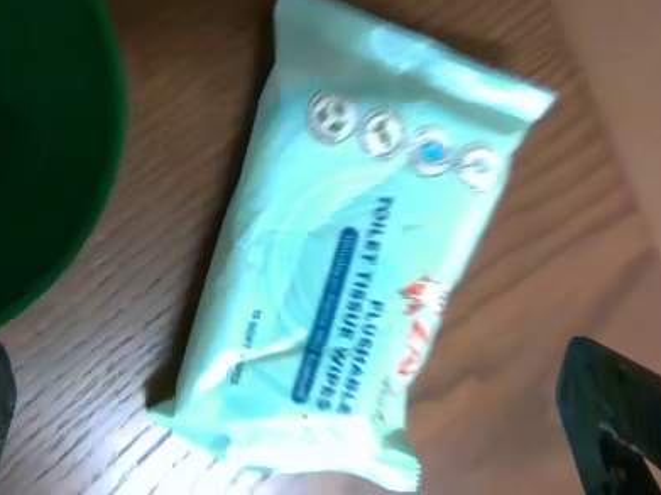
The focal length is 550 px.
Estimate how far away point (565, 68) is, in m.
0.190
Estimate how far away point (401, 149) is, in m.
0.157
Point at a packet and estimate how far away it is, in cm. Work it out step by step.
Pixel: (391, 122)
Opposite edges: (229, 209), (454, 288)
Size in pixels = √((454 − 229)² + (288 − 209)²) = 238 px
True size ≈ 7.1 cm
Distance from the camera = focal length × true size ÷ size in pixels = 550 × 7.1 ÷ 238 = 16.4 cm
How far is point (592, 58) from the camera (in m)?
0.187
